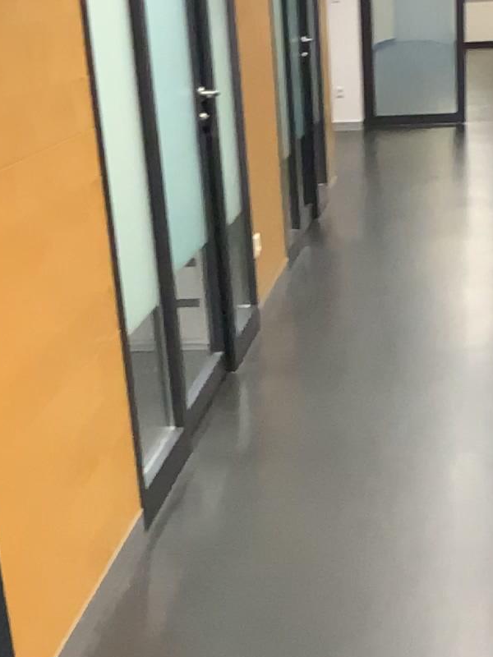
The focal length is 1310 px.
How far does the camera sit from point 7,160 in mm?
2722

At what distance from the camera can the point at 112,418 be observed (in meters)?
3.18

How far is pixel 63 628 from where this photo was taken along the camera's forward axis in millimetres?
2821

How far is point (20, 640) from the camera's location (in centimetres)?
264

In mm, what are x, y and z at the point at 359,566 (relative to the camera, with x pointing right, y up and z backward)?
(281, -597, -3250)

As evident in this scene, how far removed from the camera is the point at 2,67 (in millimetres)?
2739

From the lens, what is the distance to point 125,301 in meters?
3.65

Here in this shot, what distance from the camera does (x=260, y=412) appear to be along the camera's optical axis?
4512 mm

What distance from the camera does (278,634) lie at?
2.94m

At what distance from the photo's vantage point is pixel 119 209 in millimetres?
3694
